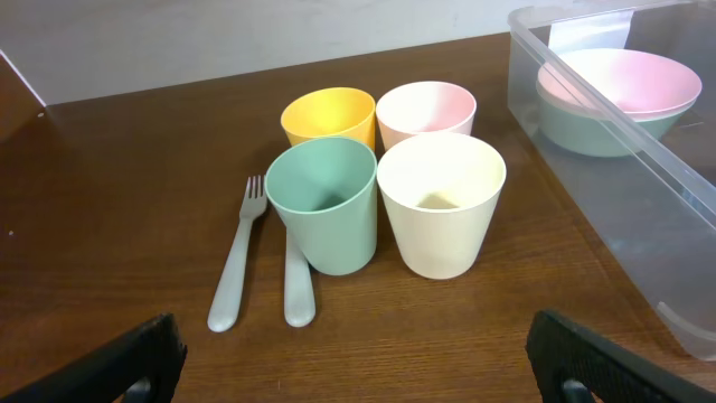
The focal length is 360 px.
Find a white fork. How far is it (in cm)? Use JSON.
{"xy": [227, 297], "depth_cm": 27.2}
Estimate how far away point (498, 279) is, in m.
0.259
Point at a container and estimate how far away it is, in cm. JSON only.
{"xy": [640, 188], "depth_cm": 21.4}
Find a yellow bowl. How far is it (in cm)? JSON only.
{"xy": [333, 111], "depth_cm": 33.0}
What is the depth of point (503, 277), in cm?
26.0
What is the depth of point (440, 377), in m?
0.217
